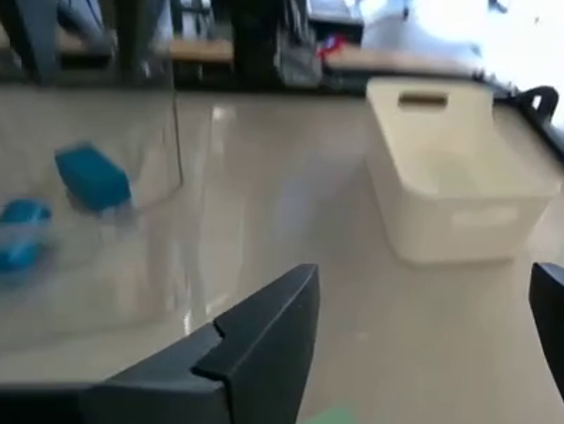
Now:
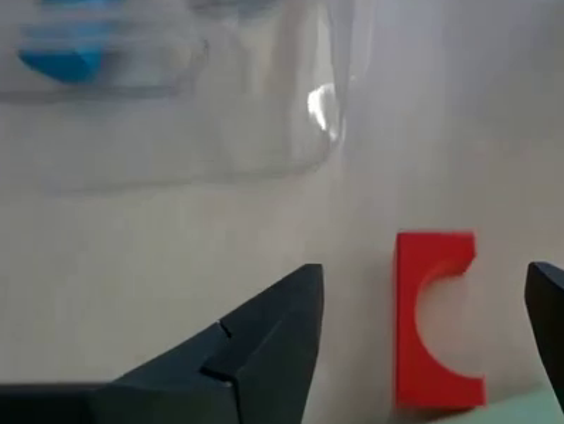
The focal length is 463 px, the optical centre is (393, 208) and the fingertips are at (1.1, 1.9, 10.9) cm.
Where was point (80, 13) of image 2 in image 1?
[22, 227]
